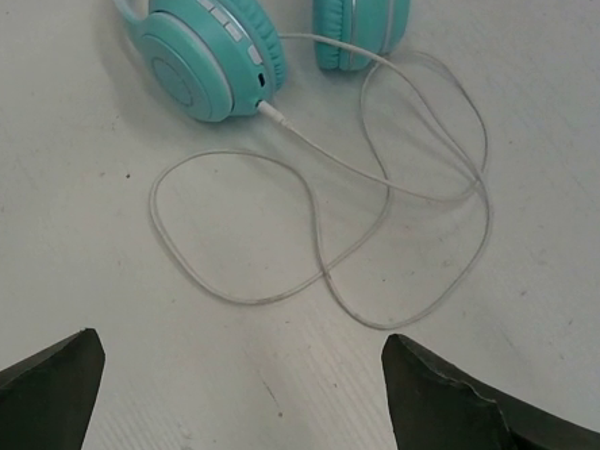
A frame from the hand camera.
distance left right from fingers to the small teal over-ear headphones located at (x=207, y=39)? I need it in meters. Left 0.025 meters.
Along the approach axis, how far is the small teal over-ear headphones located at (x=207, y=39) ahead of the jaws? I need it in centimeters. Around 19.4 centimeters.
